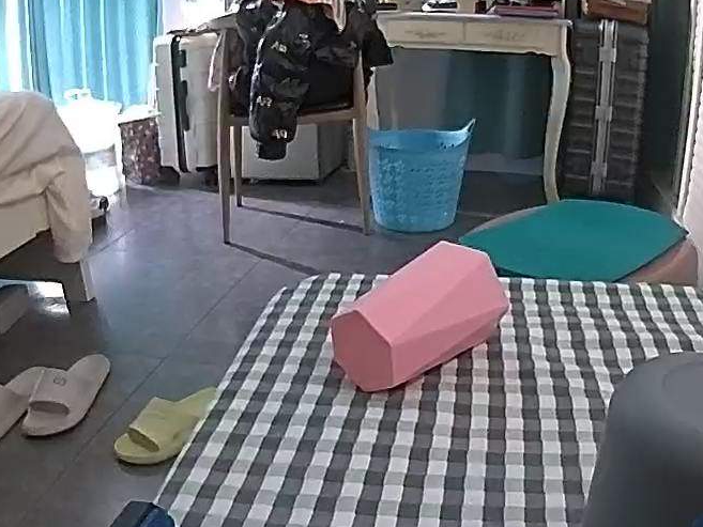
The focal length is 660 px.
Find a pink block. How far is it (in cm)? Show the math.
Location: (446, 303)
Opposite edges: (344, 371), (492, 270)
Size in pixels = √((492 − 344)² + (371 − 270)²) = 179 px
Physical size ≈ 10.7 cm
Distance = focal length × physical size ÷ size in pixels = 660 × 10.7 ÷ 179 = 39.5 cm
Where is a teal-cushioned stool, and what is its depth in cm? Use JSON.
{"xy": [571, 239], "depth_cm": 73.8}
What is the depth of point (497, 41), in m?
2.174
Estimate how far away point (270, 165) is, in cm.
258.6
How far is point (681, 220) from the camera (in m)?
2.021
